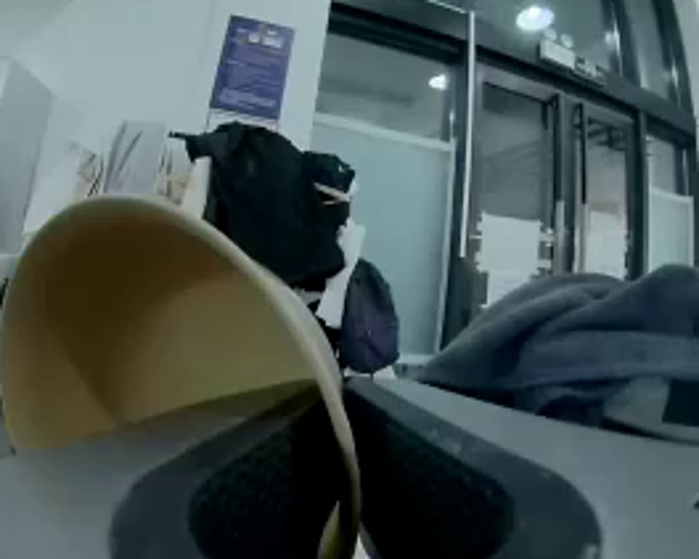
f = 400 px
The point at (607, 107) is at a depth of 2.50 m.
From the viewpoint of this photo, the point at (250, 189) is 1.18 m away.
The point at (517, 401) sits 0.16 m from the camera.
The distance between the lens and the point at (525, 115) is 2.34 m.
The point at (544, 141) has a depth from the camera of 2.39 m.
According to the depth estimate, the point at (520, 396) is 0.16 m from the camera.
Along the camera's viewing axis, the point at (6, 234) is 1.16 m out.
